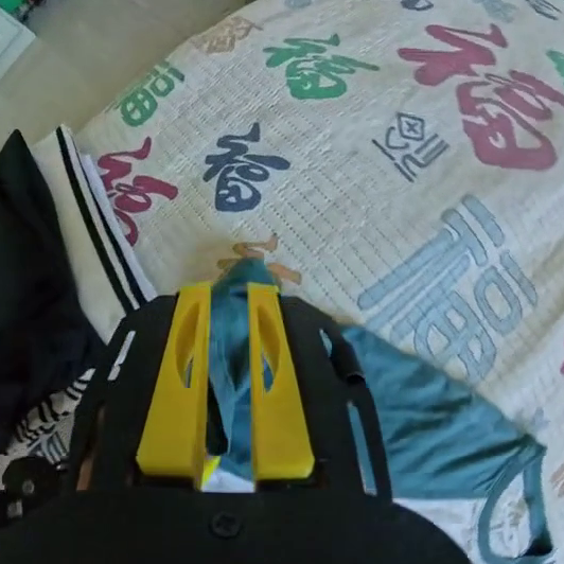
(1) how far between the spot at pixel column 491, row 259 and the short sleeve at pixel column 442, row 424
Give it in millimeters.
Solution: 149
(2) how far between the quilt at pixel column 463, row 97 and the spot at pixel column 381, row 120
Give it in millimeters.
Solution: 106
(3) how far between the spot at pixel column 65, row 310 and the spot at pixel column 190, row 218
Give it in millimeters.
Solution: 136
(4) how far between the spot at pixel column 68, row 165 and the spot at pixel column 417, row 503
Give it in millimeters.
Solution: 456
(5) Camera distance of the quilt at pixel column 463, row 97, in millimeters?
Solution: 245
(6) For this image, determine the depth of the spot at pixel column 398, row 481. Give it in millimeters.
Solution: 229
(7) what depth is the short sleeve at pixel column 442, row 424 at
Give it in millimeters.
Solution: 228
